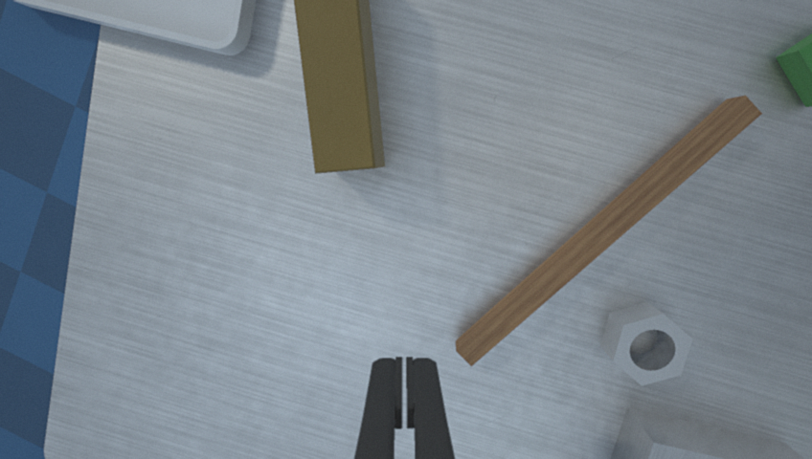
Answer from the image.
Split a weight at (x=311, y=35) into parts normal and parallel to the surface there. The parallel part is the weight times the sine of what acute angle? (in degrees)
0

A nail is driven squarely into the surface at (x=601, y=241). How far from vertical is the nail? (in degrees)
0

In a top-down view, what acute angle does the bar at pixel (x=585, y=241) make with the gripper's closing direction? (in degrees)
45

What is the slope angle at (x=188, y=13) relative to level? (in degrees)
0

